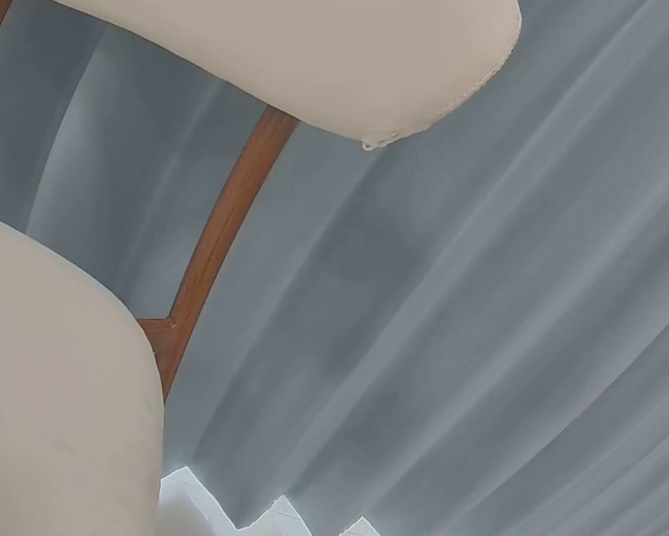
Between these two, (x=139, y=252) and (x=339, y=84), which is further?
(x=139, y=252)

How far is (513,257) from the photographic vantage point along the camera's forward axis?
1.635 ft

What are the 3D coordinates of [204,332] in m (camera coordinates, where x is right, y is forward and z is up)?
(-0.162, 0.456, -0.074)

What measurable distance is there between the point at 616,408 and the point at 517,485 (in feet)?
0.926

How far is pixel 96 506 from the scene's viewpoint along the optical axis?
12.4 centimetres

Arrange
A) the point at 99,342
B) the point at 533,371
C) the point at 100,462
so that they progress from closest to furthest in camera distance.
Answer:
the point at 100,462
the point at 99,342
the point at 533,371

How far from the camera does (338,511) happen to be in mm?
583

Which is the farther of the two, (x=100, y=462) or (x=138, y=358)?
(x=138, y=358)

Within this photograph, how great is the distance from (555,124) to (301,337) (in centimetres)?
40.8

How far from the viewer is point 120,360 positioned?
21.8cm

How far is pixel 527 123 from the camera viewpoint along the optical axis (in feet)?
1.259

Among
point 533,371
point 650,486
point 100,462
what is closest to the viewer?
point 100,462

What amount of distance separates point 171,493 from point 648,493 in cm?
119.9

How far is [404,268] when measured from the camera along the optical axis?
442 mm

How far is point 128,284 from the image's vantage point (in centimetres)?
50.4

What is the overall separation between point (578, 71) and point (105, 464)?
0.527 metres

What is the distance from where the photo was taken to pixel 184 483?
602 mm

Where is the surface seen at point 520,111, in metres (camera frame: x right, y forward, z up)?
(0.196, 0.389, 0.183)

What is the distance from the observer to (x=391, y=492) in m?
0.691

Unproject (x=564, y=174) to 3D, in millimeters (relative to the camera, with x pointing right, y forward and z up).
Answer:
(308, 474, 145)

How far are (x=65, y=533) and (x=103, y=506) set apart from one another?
0.022 m

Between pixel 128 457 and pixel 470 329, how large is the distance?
0.465m

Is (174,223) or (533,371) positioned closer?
(174,223)
